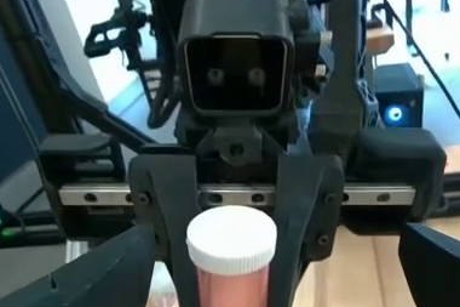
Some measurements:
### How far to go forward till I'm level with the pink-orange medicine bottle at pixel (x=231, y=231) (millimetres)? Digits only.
7

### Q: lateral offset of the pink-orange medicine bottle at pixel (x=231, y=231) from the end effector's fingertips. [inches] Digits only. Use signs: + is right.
-0.6

